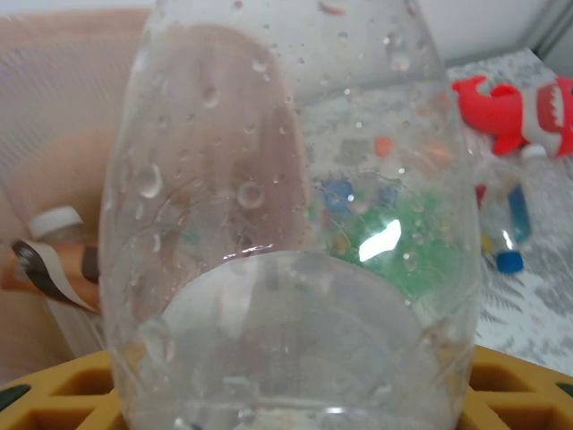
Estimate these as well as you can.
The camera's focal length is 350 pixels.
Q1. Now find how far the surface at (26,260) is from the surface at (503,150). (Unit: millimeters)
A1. 656 mm.

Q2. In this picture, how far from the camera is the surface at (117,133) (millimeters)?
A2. 328 mm.

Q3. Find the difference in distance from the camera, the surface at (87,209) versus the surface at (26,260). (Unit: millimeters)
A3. 135 mm.

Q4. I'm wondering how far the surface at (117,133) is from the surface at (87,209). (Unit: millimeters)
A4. 101 mm.

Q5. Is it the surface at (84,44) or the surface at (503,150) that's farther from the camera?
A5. The surface at (503,150).

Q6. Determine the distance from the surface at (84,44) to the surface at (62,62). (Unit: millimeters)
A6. 24 mm.

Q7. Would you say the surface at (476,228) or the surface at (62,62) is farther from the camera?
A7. The surface at (476,228).

